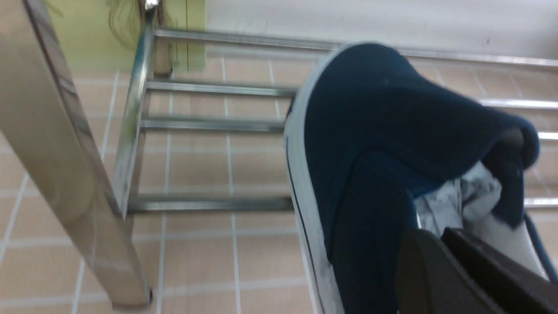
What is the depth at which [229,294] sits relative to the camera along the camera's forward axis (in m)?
0.252

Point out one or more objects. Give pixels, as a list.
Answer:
- rails (209, 124)
- shoe (383, 114)

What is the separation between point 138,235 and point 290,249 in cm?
10.4

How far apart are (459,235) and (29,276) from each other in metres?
0.245

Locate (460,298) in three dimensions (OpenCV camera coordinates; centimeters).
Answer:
(3.9, 2.9, 8.6)

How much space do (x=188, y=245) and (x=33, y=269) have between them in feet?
0.306

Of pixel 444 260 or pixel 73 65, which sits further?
pixel 73 65

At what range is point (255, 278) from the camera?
10.29 inches

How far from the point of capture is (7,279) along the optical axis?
236 mm

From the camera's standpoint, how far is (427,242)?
0.342ft

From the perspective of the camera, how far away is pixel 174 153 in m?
0.319

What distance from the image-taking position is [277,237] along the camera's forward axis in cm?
28.4

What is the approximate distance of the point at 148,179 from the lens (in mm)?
301

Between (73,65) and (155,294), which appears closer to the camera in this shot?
(155,294)

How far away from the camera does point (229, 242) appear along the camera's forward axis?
0.275 m

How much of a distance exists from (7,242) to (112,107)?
0.134 m

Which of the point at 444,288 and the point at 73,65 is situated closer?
the point at 444,288

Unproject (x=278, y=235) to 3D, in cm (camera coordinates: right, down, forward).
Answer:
(-0.2, 5.3, 28.5)
